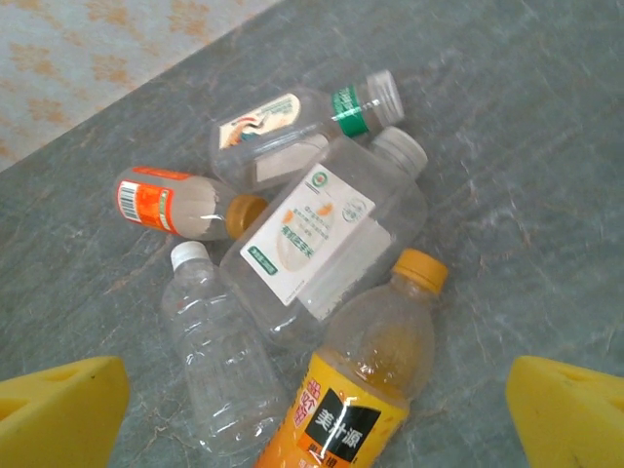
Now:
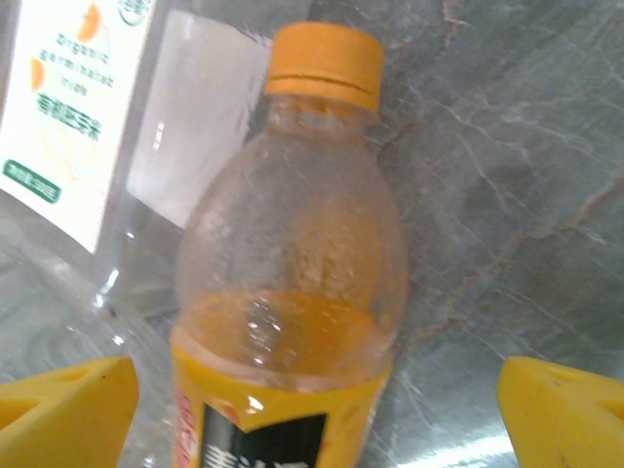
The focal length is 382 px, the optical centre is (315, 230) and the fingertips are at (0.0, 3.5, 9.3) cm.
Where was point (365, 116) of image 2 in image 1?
[432, 294]
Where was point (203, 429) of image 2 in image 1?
[322, 400]
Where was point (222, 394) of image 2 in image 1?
[341, 385]
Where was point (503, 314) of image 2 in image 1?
[471, 415]
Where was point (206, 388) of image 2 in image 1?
[333, 381]
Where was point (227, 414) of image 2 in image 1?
[339, 396]
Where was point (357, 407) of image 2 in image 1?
[392, 417]
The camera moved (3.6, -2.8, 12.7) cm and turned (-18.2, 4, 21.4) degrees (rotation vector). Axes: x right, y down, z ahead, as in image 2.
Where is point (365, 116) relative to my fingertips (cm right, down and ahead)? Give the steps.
Same point in image 1: (432, 294)
Lens distortion: small
Corrected for the turn = (432, 294) rotated by (18.2, -4, -21.4) degrees = (398, 132)
Shift in x = 398 − 365 = 33 px
Pixels from centre = 398 − 315 = 83 px
Depth = (focal length × move right − pixels from centre × move ahead) ÷ shift = (382 × 3.6 − 83 × 12.7) ÷ 33 = (1375.2 − 1054.1) ÷ 33 = 321.1 ÷ 33 = 9.7 cm
Right of the camera = (x − centre x) × depth ÷ focal length = (365 − 315) × 9.7 ÷ 382 = 1.3 cm
Down from the camera = (y − centre y) × depth ÷ focal length = (116 − 230) × 9.7 ÷ 382 = -2.9 cm
Offset = (right, down, depth) − fingertips = (1.3, -2.9, 9.7) − (0.0, 3.5, 9.3) = (1.3, -6.4, 0.4) cm
Would closing now pinch that exact spot? no
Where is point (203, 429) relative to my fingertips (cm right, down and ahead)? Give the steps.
Same point in image 1: (322, 400)
Lens distortion: small
Corrected for the turn = (322, 400) rotated by (18.2, -4, -21.4) degrees = (331, 263)
Shift in y = 263 − 429 = -166 px
Pixels from centre = 263 − 230 = 33 px
Depth = (focal length × move down − pixels from centre × move ahead) ÷ shift = (382 × (-2.8) − 33 × 12.7) ÷ (-166) = (-1069.6 − 419.1) ÷ (-166) = -1488.7 ÷ (-166) = 9.0 cm
Right of the camera = (x − centre x) × depth ÷ focal length = (203 − 315) × 9.0 ÷ 382 = -2.6 cm
Down from the camera = (y − centre y) × depth ÷ focal length = (429 − 230) × 9.0 ÷ 382 = 4.7 cm
Offset = (right, down, depth) − fingertips = (-2.6, 4.7, 9.0) − (0.0, 3.5, 9.3) = (-2.6, 1.2, -0.3) cm
Would closing now pinch that exact spot? maybe
